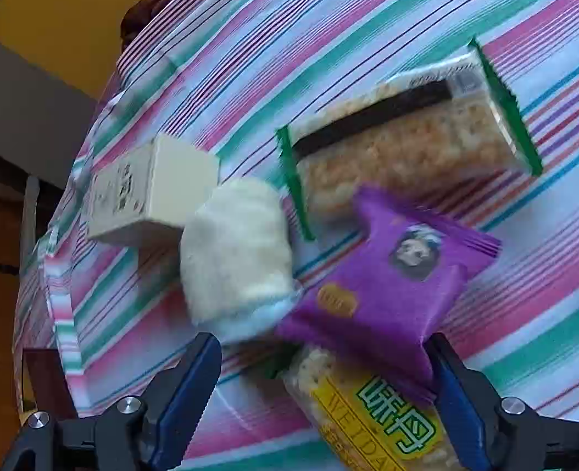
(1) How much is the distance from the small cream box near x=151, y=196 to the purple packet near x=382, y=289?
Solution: My estimate is 5.1 inches.
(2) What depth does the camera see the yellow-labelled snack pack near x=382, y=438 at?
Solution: I'd say 4.0 inches.
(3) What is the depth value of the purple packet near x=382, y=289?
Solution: It's roughly 4.0 inches from the lens.
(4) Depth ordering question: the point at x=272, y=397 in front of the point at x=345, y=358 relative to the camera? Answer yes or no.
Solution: No
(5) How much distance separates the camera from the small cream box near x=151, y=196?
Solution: Close to 6.7 inches.
